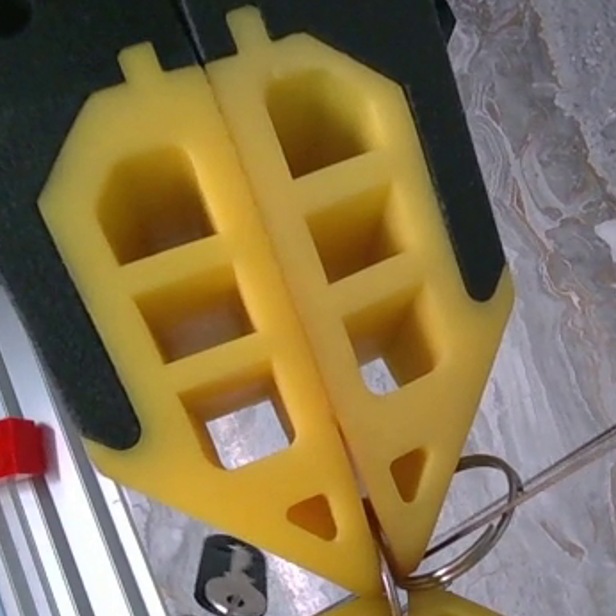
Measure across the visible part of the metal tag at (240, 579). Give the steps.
Physical size ≈ 3.7 cm
Edge pixels: (197, 571), (266, 584)
Size in pixels = √((266 - 197)² + (584 - 571)²) = 70 px
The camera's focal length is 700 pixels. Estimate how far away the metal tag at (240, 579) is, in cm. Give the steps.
Distance = focal length · physical size / size in pixels = 700 · 3.7 / 70 = 37.0 cm
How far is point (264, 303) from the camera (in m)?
0.073
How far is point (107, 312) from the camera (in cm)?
6.8
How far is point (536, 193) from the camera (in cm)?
35.4
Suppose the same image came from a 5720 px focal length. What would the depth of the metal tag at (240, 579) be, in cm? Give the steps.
Distance = focal length · physical size / size in pixels = 5720 · 3.7 / 70 = 302.3 cm
